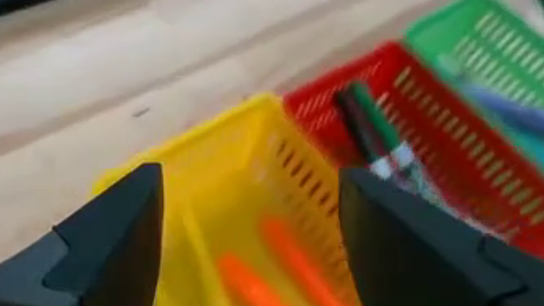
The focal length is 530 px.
Q: Tell me how far it is between the surface at column 382, row 161 and the surface at column 441, row 183. Answer in cm. No need to be exact. Tell me briefly.
A: Looks like 6 cm.
Q: Which lies at a shorter distance from the camera: the surface at column 408, row 140 or the surface at column 233, row 274? Tell me briefly.
A: The surface at column 233, row 274, it seems.
Q: What's the z-distance of the surface at column 441, row 183 from the camera? Answer in cm. No need to be exact. Tell me briefly.
A: The depth is 36 cm.
